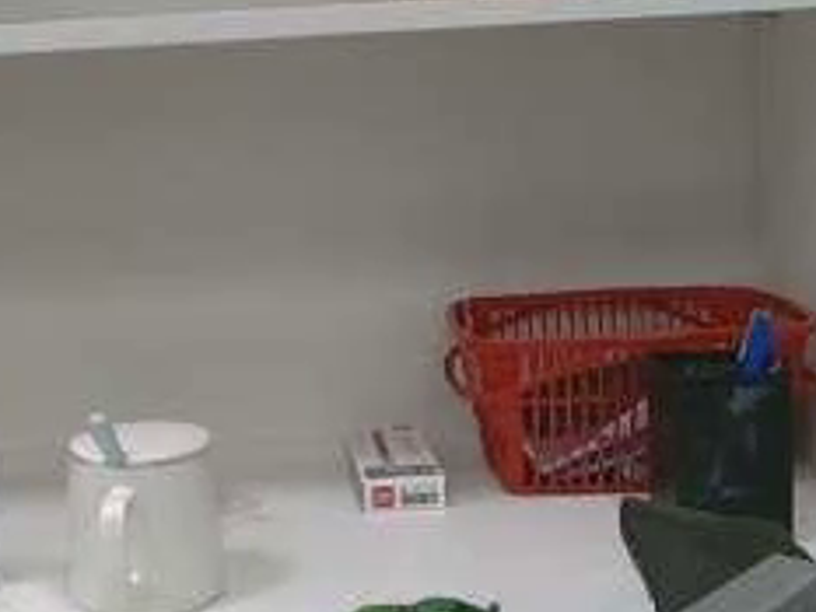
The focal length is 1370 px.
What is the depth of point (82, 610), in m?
0.80
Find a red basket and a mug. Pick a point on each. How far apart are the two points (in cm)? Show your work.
Red basket: at (548, 365), depth ≈ 92.6 cm
Mug: at (145, 515), depth ≈ 77.1 cm
Difference in the image plane ≈ 27.1 cm
Depth difference = 92.6 - 77.1 = 15.5 cm
Straight-line distance = √(difference in the image plane² + depth difference²) = √(27.1² + 15.5²) = 31.2 cm
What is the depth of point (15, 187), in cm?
112.4
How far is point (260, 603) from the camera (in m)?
0.80
